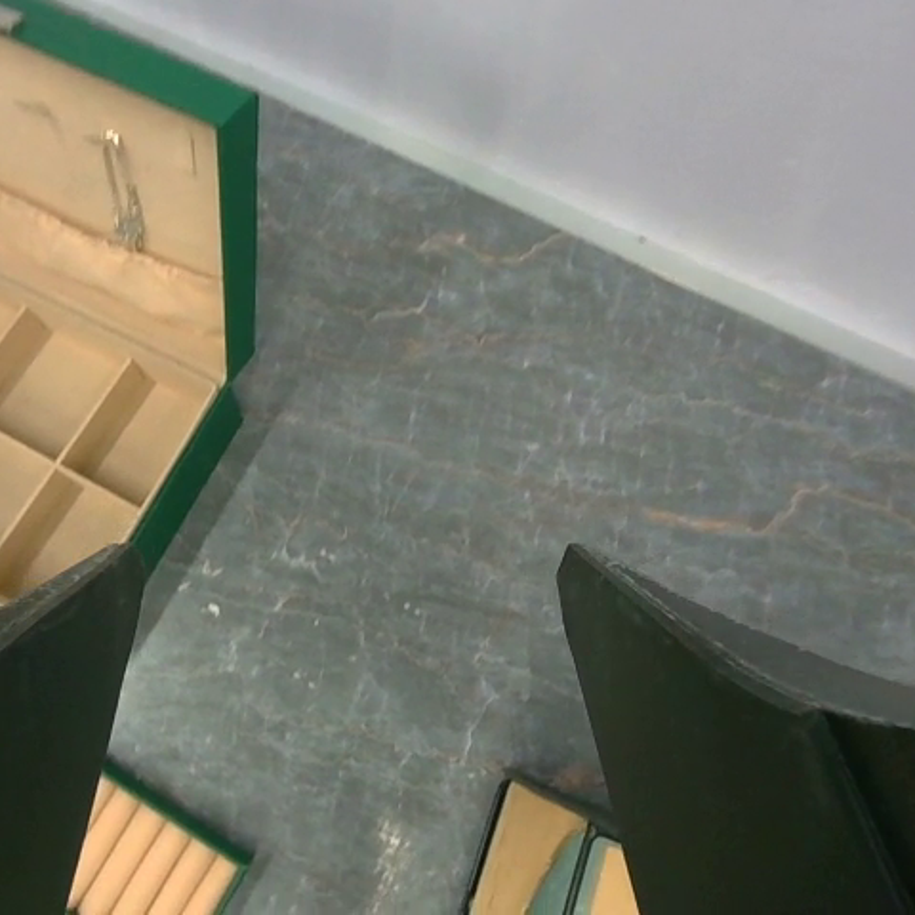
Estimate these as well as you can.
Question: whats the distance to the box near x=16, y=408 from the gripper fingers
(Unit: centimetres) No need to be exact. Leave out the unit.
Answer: 41

